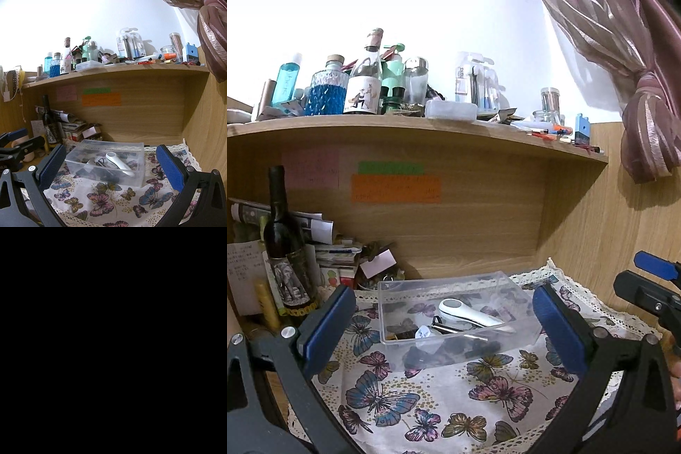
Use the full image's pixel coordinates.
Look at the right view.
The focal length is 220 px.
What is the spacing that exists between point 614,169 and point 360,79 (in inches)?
19.62

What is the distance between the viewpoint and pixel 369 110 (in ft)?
0.784

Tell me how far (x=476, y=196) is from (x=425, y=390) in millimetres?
427

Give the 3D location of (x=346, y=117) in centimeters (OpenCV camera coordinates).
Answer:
(-12.4, -12.8, 20.4)

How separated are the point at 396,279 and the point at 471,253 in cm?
21.6

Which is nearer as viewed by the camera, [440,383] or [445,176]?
[440,383]

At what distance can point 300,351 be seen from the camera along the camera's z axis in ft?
0.176

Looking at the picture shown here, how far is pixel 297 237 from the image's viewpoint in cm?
26.0

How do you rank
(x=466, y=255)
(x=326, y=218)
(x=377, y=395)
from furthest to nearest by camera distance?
1. (x=466, y=255)
2. (x=326, y=218)
3. (x=377, y=395)

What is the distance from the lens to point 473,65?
38.4cm

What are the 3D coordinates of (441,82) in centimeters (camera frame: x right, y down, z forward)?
(-2.5, -34.7, 43.2)

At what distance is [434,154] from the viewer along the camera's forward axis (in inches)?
18.04

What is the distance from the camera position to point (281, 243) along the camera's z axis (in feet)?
0.770

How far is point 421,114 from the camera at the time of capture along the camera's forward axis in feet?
0.793

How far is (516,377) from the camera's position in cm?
25.0

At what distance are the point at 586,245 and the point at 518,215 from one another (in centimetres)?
20.5

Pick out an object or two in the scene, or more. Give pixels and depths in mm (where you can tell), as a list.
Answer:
- curtain (654, 105)
- butterfly cloth (437, 402): 207 mm
- dark wine bottle (282, 244): 236 mm
- clear plastic box (514, 297)

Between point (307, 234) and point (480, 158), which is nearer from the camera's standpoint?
point (307, 234)
